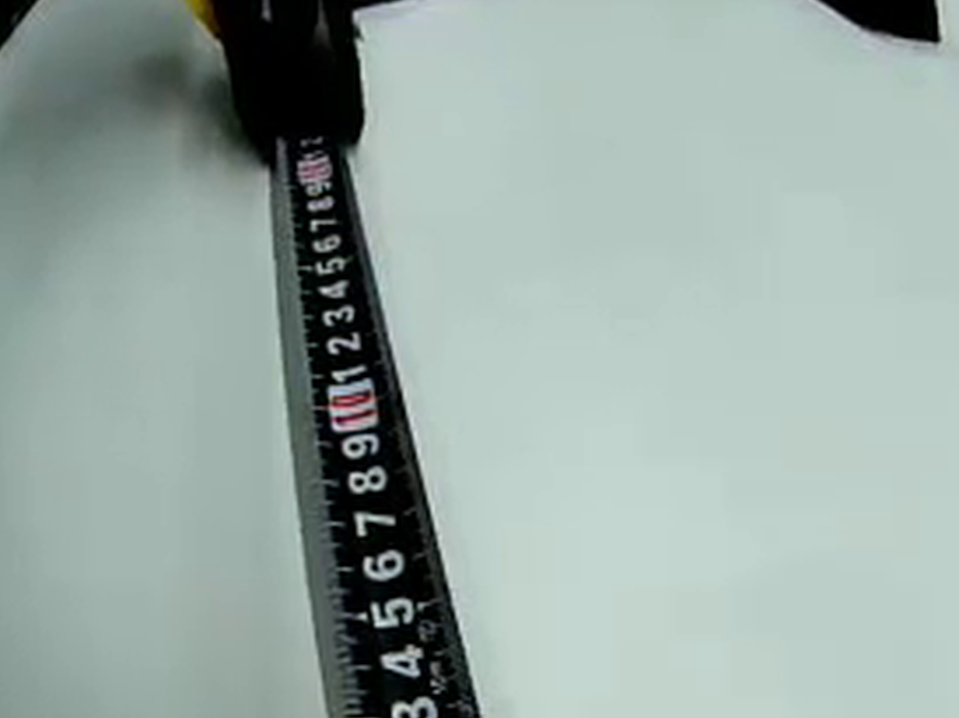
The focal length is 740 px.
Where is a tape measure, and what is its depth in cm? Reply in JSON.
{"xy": [400, 695], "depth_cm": 13.1}
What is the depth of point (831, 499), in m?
0.166
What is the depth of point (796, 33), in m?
0.302
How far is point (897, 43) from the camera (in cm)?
31.1
